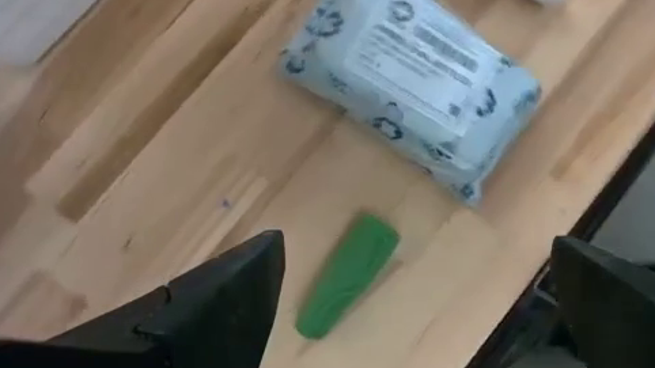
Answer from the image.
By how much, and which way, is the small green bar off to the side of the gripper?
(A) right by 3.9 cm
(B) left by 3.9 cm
B
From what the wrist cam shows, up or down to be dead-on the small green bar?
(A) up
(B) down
B
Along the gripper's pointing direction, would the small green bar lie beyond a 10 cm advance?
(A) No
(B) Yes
B
